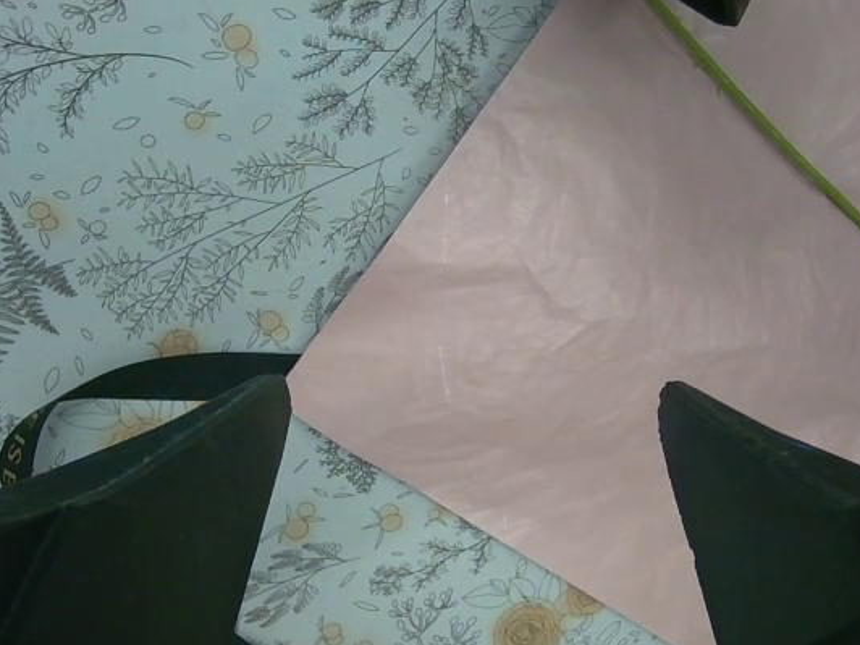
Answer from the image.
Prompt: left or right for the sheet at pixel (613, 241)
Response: Right

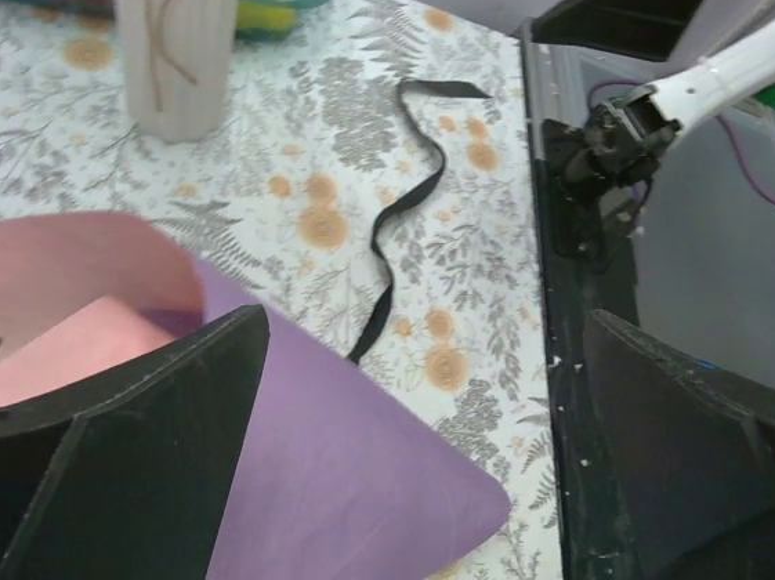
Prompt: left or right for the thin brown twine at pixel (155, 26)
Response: Left

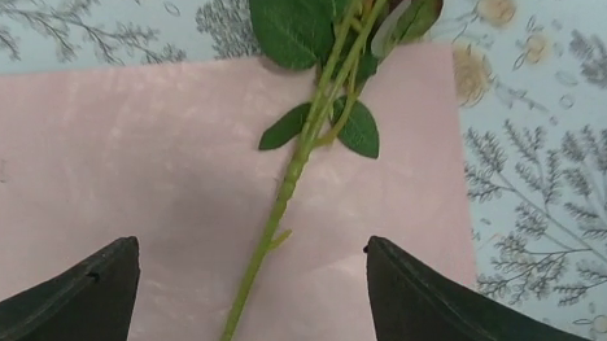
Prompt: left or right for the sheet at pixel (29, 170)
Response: Left

